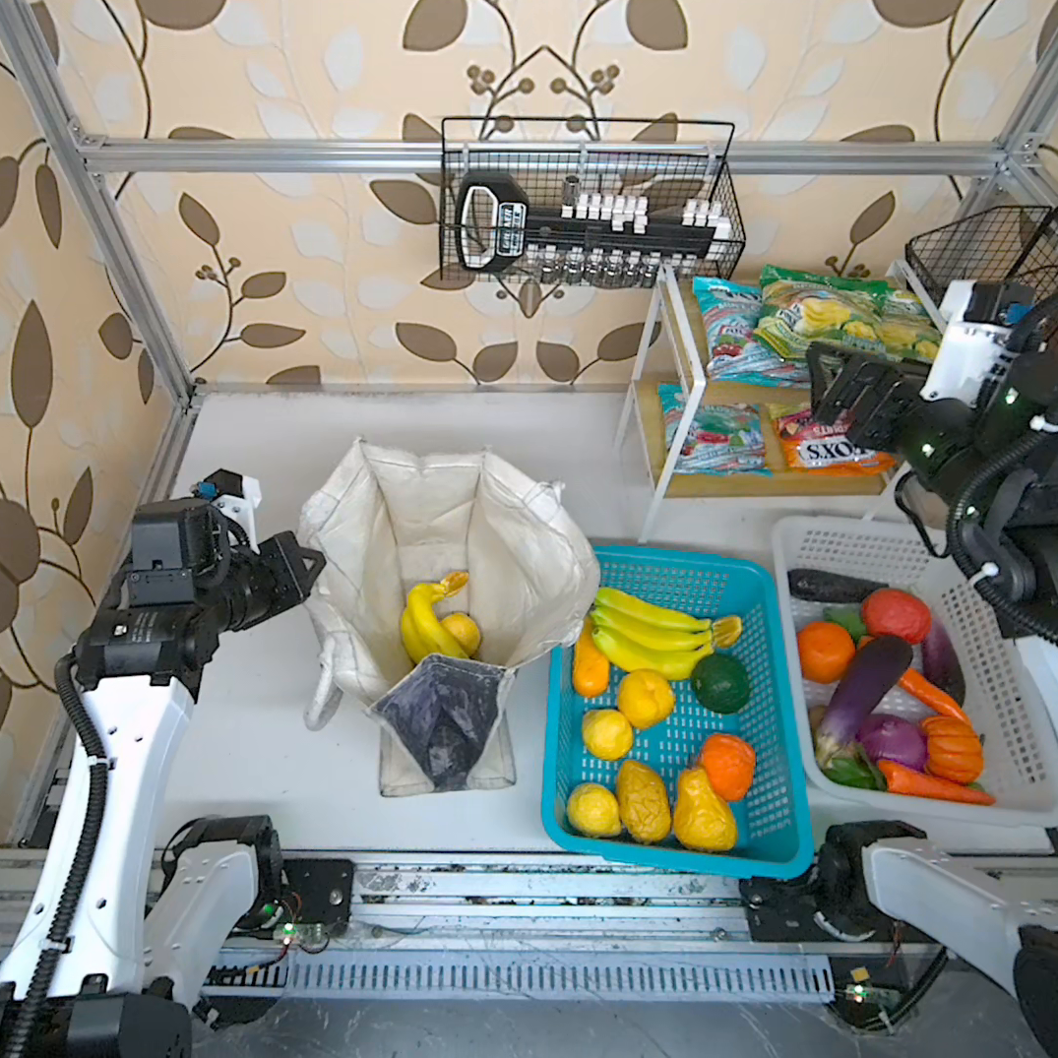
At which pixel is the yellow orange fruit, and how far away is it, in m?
(646, 696), 0.841 m
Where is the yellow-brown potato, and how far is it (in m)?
(643, 794), 0.780 m
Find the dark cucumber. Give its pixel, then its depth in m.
(827, 588), 0.942 m
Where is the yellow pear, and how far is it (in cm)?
(705, 820), 74.7 cm
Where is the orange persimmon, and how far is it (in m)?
(729, 760), 0.784 m
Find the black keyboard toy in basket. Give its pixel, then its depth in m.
(595, 233), 0.842 m
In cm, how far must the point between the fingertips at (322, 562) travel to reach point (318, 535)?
3.0
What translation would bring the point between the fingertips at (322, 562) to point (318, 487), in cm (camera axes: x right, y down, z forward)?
-0.4, -7.9, 0.0
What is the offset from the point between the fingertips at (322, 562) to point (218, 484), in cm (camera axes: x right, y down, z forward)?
-8.0, -8.5, -8.1
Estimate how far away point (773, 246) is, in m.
1.057
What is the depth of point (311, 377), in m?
1.254
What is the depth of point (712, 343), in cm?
77.6
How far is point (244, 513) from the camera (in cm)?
69.3
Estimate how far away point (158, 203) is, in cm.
100.3
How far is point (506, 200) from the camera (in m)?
0.821
